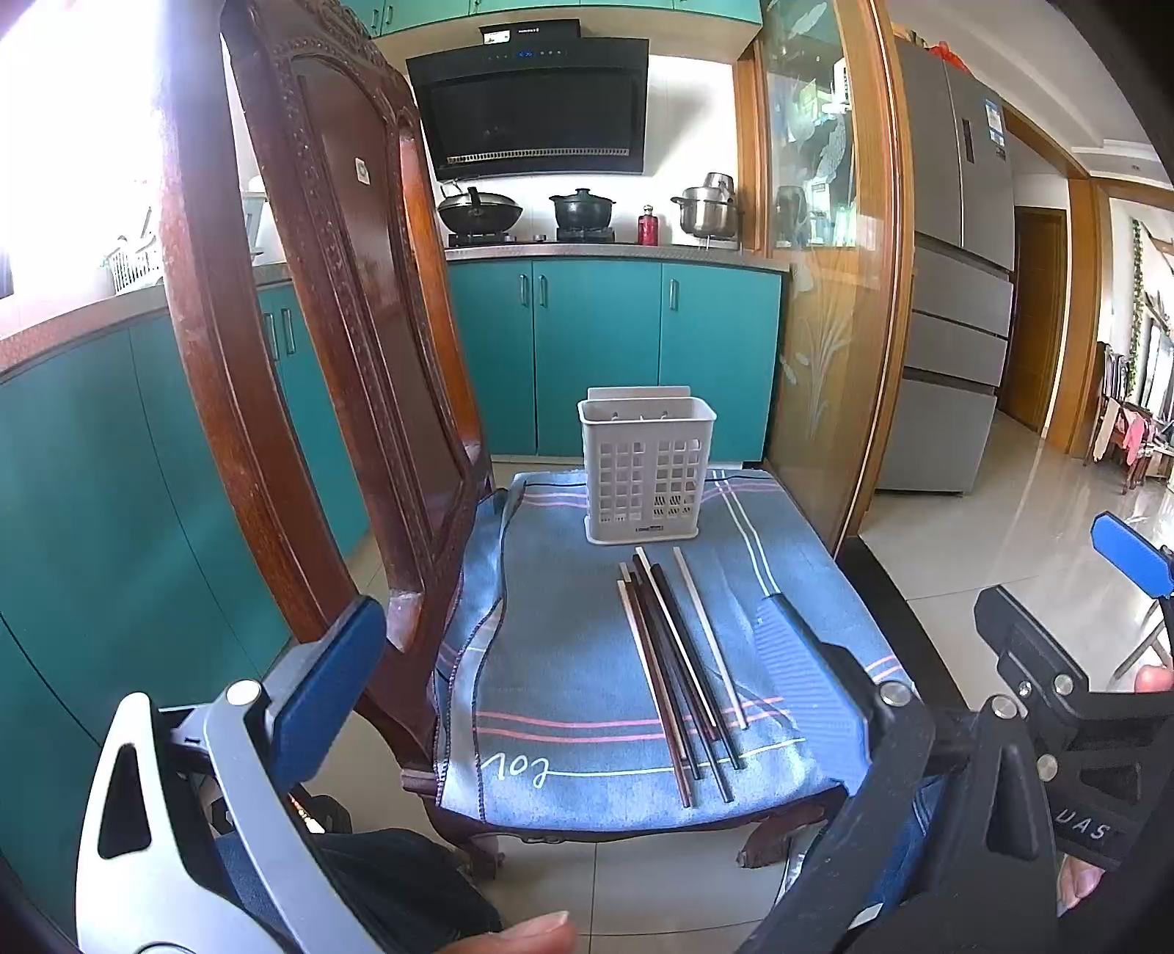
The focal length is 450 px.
Prompt: How wide does the white slotted utensil basket measure?
1. 142.7 cm
2. 65.4 cm
3. 13.7 cm
4. 30.0 cm
Response: 3

Prompt: What's the distance to the dark brown chopstick at pixel x=658, y=687 from the camera position?
1. 34.0 cm
2. 100.0 cm
3. 58.3 cm
4. 171.4 cm
Response: 1

